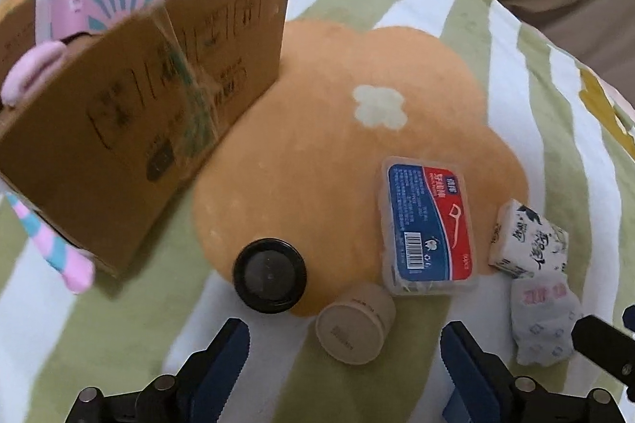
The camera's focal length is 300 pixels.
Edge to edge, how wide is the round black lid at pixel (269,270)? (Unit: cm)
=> 3.8 cm
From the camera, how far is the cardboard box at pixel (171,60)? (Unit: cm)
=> 8.6 cm
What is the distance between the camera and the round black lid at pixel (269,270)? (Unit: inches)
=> 5.9 in
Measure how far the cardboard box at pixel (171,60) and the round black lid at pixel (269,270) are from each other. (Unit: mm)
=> 112 mm
